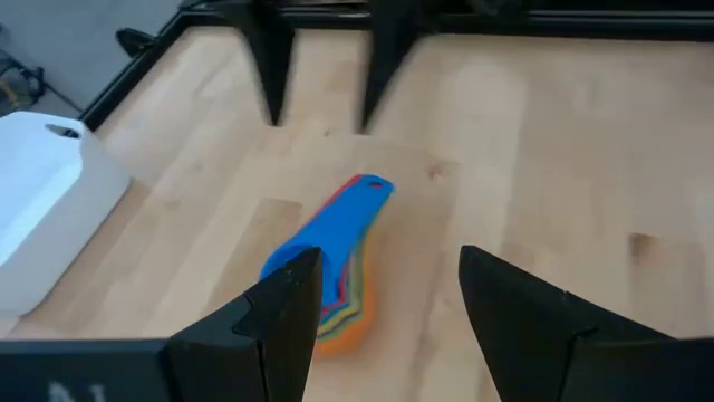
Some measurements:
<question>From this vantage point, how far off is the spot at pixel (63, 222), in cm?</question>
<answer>about 35.7 centimetres</answer>
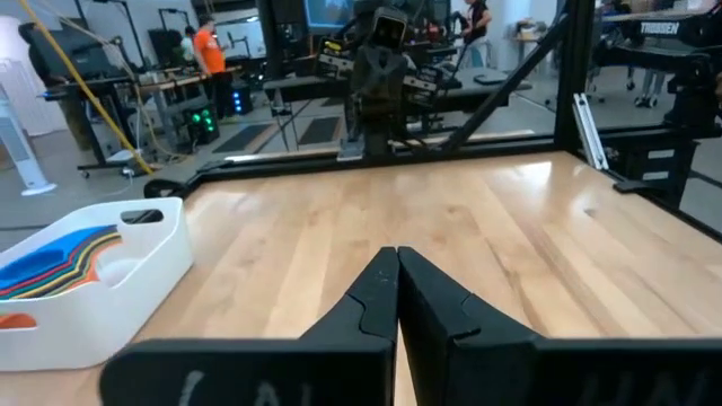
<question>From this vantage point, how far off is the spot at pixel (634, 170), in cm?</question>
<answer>about 70.2 centimetres</answer>
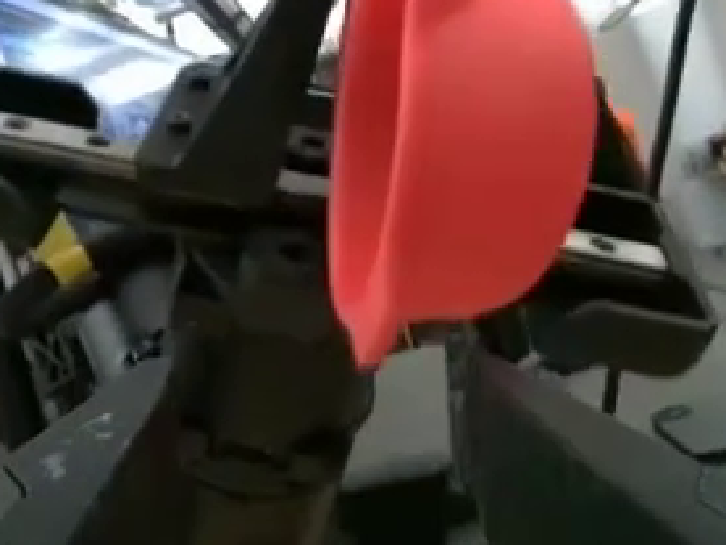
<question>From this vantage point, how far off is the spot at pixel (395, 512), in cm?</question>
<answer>about 75.9 centimetres</answer>
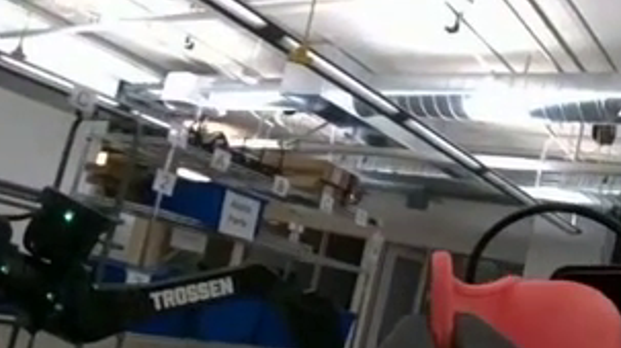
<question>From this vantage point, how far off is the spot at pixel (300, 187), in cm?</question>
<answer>about 357.4 centimetres</answer>
